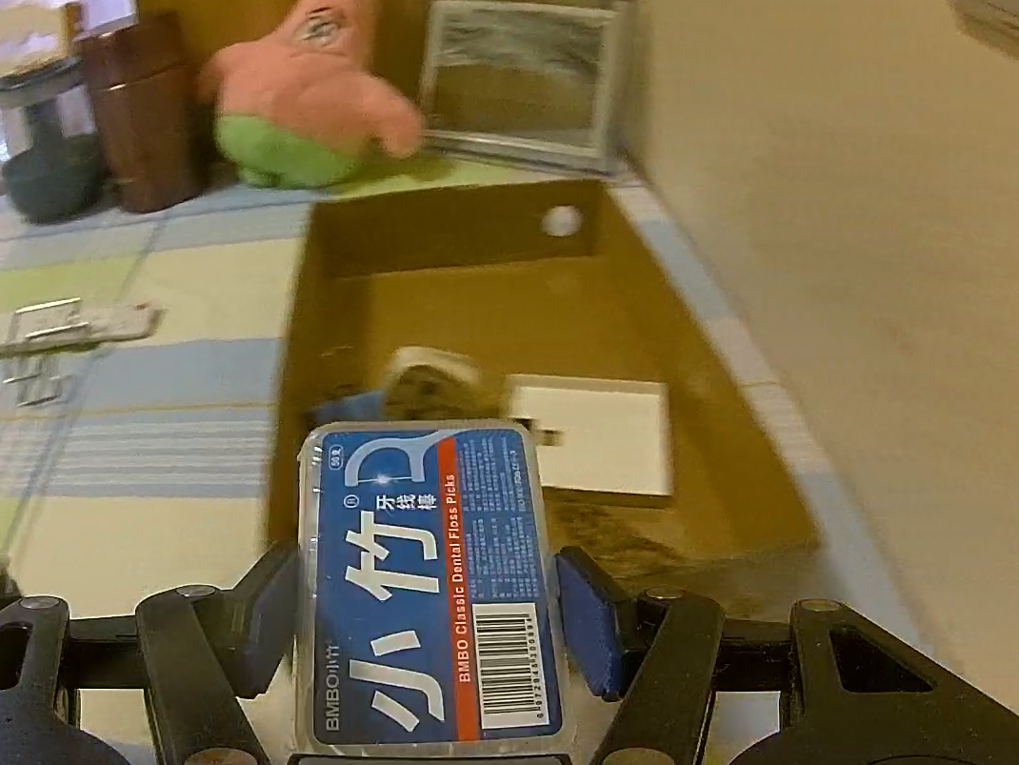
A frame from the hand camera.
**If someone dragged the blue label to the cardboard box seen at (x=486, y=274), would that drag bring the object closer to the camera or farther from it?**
farther

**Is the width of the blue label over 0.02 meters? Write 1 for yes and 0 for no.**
1

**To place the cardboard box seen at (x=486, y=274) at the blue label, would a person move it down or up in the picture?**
down

